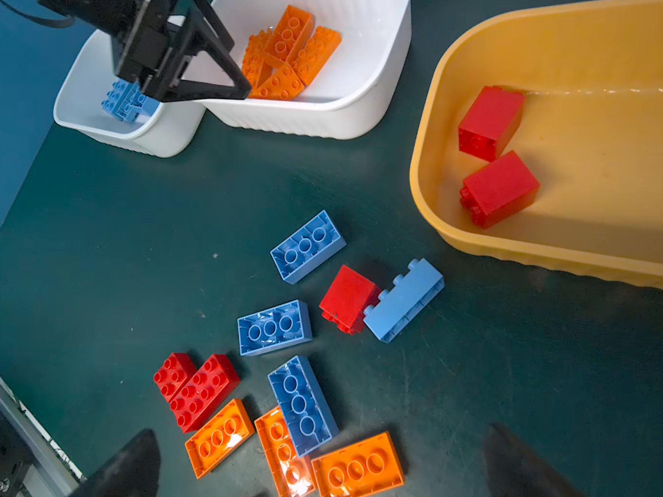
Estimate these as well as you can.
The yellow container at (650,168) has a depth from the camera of 23.1 cm.
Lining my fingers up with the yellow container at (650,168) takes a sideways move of 24.1 cm to the right.
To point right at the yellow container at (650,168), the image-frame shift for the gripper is up.
